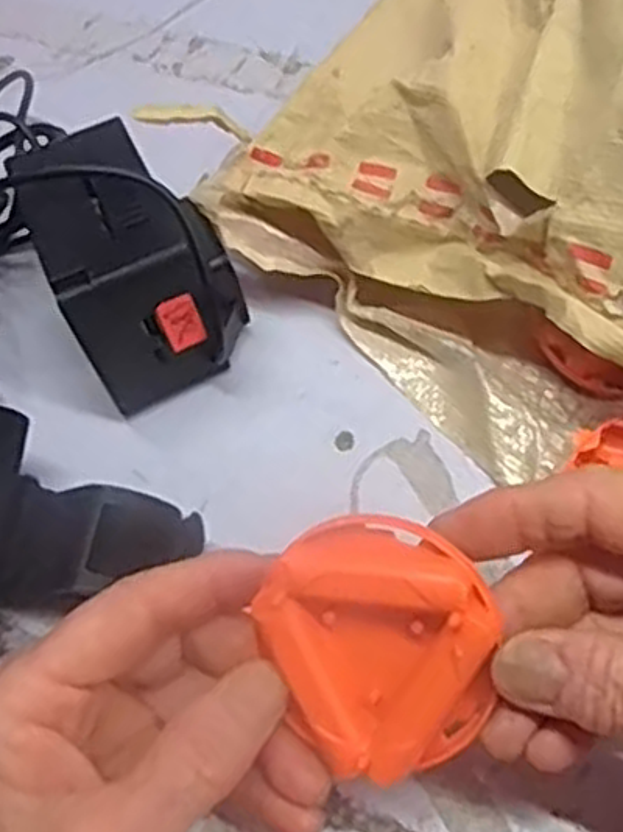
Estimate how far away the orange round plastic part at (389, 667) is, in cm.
23.7
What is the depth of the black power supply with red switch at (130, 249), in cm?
33.8
